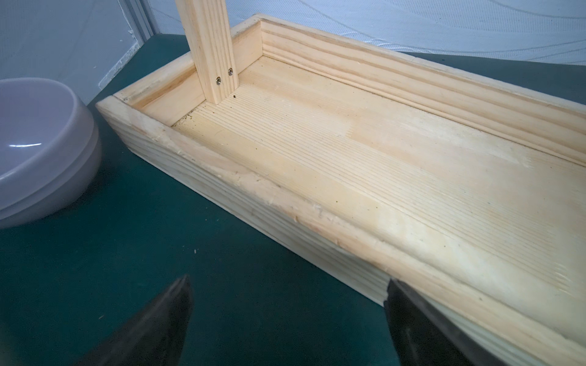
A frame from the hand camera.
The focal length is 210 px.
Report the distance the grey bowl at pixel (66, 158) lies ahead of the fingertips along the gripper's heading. ~67mm
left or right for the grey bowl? left
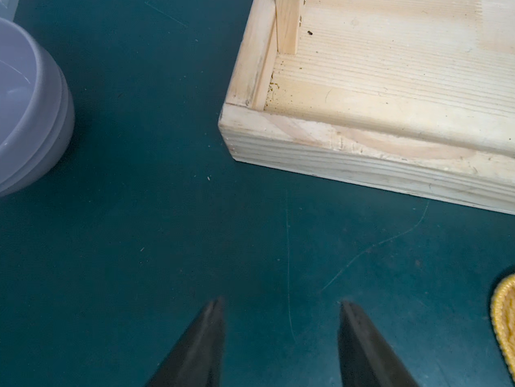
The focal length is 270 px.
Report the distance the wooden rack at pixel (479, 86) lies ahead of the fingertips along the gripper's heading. ~161mm
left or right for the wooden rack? right
